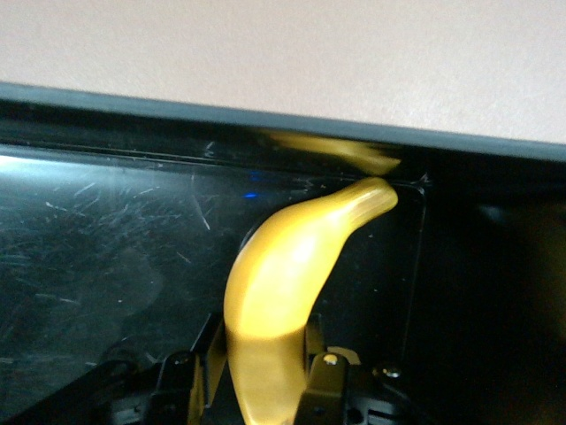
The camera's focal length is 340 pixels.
I want the depth gap: how far behind the box at (x=177, y=115) is the surface at (x=374, y=223)?
(A) 8.4 centimetres
(B) 16.2 centimetres
(C) 4.4 centimetres
(A)
Give me the range from the camera to the banana at (x=283, y=283).
(A) 6.4 centimetres
(B) 13.3 centimetres
(B)
Please tell me the depth of the surface at (x=485, y=88) as seen from the camera.
(A) 17.2 centimetres
(B) 3.8 centimetres
(C) 36.5 centimetres
(D) 8.1 centimetres
(A)
What distance separates the surface at (x=95, y=309) from the camera?
(A) 5.6 centimetres
(B) 3.1 centimetres
(C) 17.4 centimetres
(D) 9.8 centimetres
(C)
